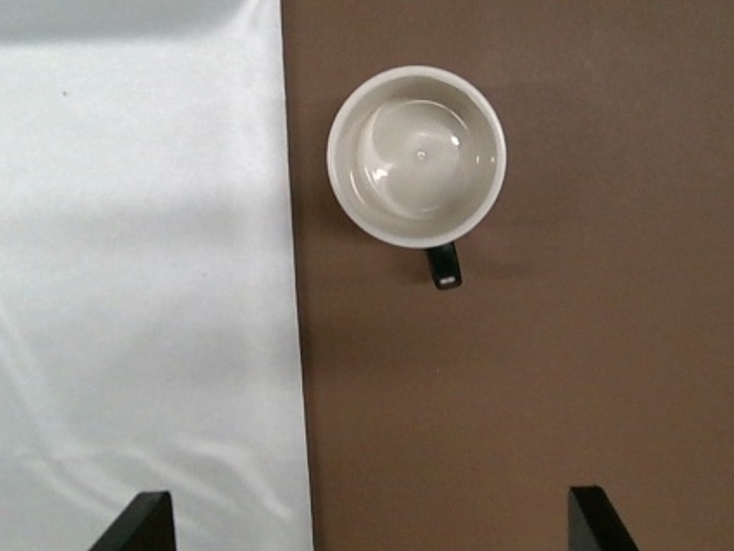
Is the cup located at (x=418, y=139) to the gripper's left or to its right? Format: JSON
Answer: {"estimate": "right"}
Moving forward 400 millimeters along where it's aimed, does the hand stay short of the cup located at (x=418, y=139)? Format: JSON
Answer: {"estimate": false}
